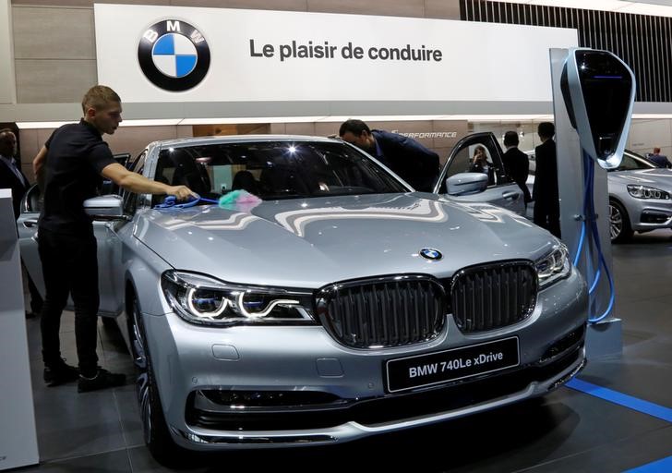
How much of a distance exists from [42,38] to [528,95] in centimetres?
841

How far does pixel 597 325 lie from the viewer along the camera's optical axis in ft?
12.0

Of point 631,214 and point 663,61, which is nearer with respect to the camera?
point 631,214

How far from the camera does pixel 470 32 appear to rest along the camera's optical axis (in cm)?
1180

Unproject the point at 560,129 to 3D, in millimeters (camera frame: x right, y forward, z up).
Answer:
(1255, 3654, 595)

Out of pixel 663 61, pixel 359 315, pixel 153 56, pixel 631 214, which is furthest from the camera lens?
pixel 663 61

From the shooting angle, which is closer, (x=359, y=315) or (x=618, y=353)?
(x=359, y=315)

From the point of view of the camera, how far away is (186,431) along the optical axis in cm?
210

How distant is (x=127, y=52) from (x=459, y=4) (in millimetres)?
6599

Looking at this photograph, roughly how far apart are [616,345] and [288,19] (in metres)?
8.25

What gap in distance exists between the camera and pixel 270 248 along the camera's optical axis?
2.29 metres

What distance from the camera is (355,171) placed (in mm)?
3699

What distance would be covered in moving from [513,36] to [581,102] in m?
9.44

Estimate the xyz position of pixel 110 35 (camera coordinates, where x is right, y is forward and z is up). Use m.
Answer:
(-3.31, 9.61, 2.95)

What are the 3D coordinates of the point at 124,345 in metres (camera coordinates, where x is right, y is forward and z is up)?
(-1.50, 4.64, -0.77)

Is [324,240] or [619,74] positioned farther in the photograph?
[619,74]

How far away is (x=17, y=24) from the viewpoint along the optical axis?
980 cm

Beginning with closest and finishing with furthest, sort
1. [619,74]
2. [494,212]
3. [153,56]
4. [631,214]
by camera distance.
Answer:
[494,212]
[619,74]
[631,214]
[153,56]

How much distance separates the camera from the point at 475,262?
7.39 ft

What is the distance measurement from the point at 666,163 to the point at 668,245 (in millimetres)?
2888

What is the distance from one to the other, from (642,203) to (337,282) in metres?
7.08

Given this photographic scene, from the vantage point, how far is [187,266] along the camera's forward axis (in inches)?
86.4

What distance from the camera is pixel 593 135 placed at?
3.47 metres
